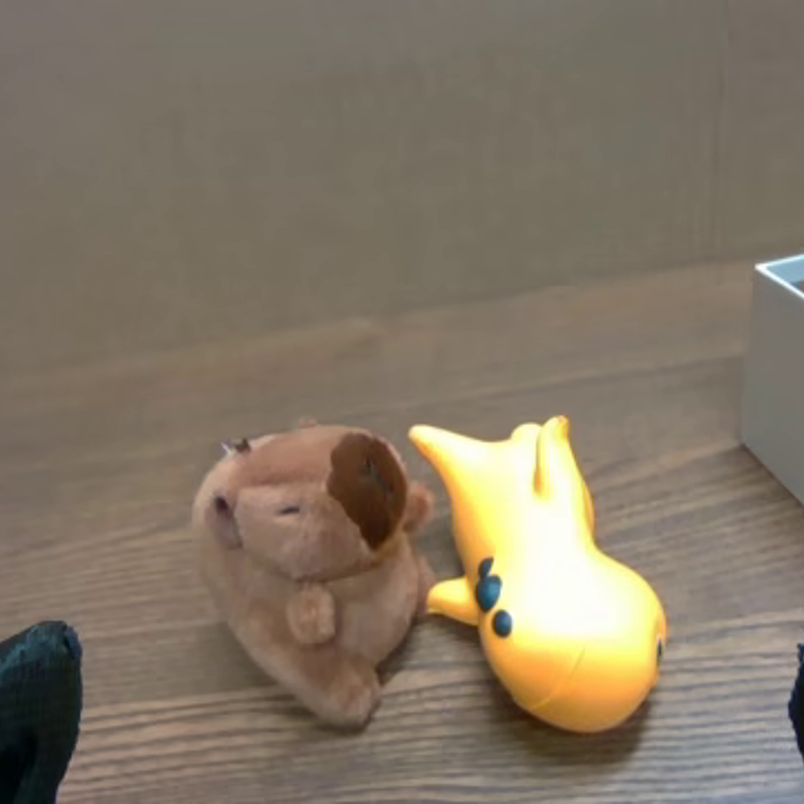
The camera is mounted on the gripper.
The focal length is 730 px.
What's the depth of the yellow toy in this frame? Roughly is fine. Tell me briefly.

About 24 cm from the camera.

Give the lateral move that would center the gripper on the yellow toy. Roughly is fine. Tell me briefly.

3 cm to the right, approximately.

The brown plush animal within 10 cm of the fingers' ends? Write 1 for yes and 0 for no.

0

